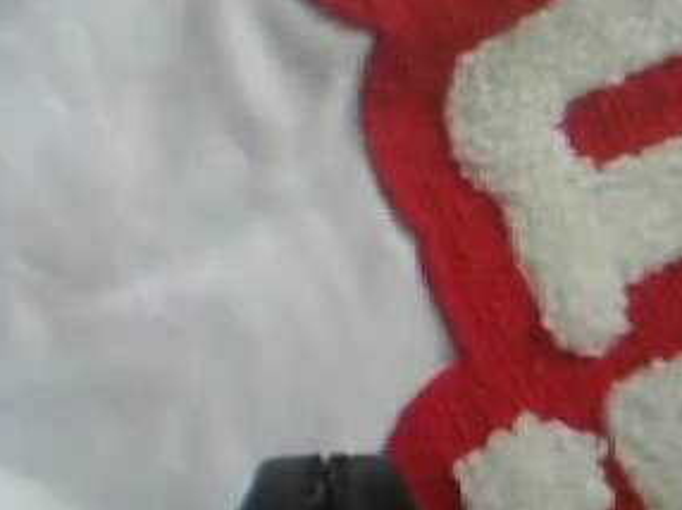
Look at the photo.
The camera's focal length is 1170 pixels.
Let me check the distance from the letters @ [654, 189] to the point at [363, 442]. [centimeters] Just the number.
5.3
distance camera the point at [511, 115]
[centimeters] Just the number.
16.3
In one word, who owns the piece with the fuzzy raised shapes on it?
Unknown
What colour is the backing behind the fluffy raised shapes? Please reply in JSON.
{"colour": "red"}
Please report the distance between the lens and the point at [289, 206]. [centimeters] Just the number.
16.2
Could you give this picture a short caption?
Fuzzy lettering beside smooth fabric
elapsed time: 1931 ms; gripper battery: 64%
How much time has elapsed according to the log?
The elapsed time is 1931 ms.
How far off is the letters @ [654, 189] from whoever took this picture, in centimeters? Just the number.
16.4
